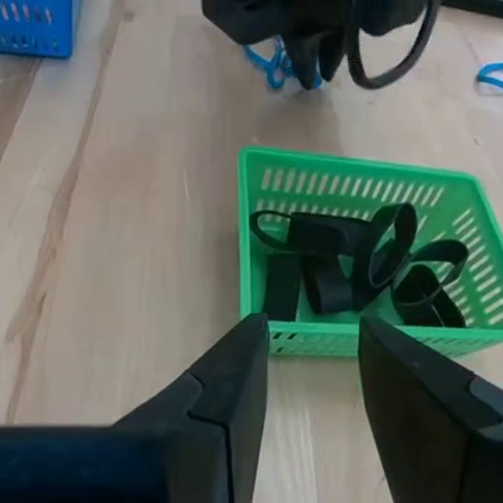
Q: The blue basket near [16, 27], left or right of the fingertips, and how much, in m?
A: 0.19 meters to the left.
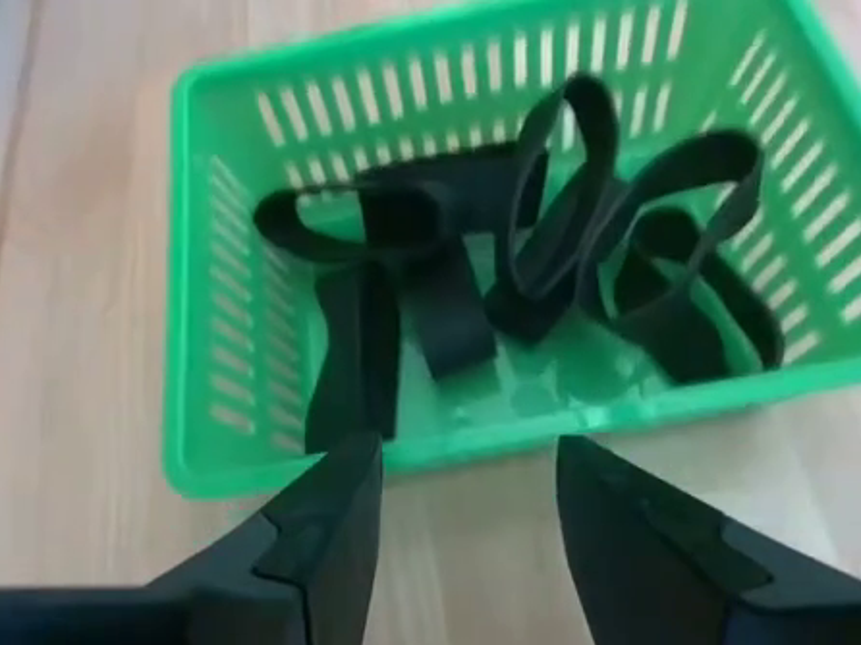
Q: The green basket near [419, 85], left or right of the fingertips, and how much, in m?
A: 0.01 meters to the left.
